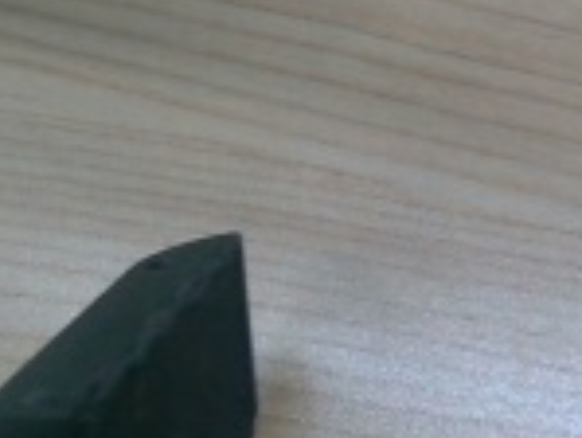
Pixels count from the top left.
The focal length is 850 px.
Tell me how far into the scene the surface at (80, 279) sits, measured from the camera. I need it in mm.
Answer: Around 122 millimetres.
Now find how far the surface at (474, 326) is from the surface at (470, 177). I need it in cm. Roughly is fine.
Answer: Around 2 centimetres.
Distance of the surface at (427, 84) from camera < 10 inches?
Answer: Yes.
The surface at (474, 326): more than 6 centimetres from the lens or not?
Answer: Yes.
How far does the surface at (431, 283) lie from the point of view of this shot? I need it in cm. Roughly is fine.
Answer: Around 11 centimetres.
